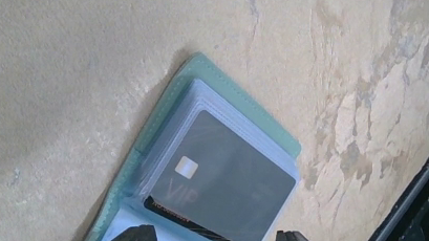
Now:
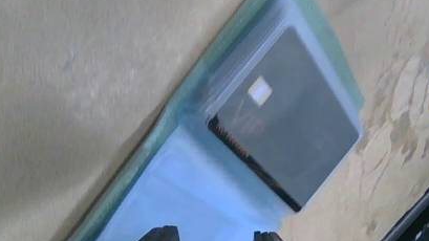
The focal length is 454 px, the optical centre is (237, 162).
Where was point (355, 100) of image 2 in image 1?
[289, 148]
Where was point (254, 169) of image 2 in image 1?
[197, 230]
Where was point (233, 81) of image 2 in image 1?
[158, 165]
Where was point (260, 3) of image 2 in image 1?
[177, 92]
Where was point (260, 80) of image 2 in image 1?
[184, 159]
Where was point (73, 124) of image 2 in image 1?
[28, 225]
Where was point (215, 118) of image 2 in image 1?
[149, 198]
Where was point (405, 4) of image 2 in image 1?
[327, 52]
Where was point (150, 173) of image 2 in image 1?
out of view
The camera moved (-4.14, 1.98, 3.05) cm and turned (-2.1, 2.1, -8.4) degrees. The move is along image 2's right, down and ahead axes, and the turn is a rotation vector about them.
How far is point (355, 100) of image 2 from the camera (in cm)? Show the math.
Same point in image 1: (289, 148)
Lens distortion: small
Without the rotation = (289, 148) rotated by (2.1, -2.1, 8.4) degrees = (275, 138)
Parallax in x = 275 - 355 = -80 px
Pixels from centre = 275 - 237 = 38 px
Depth = (focal length · move right - pixels from centre · move ahead) / parallax = (454 · (-4.14) - 38 · 3.05) / (-80) = (-1879.56 - 115.9) / (-80) = -1995.46 / (-80) = 24.9 cm
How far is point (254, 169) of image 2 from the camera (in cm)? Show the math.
Same point in image 1: (197, 230)
Lens distortion: small
Without the rotation = (197, 230) rotated by (2.1, -2.1, 8.4) degrees = (172, 206)
Parallax in x = 172 - 254 = -82 px
Pixels from centre = 172 - 237 = -65 px
Depth = (focal length · move right - pixels from centre · move ahead) / parallax = (454 · (-4.14) - (-65) · 3.05) / (-82) = (-1879.56 - (-198.25)) / (-82) = -1681.31 / (-82) = 20.5 cm
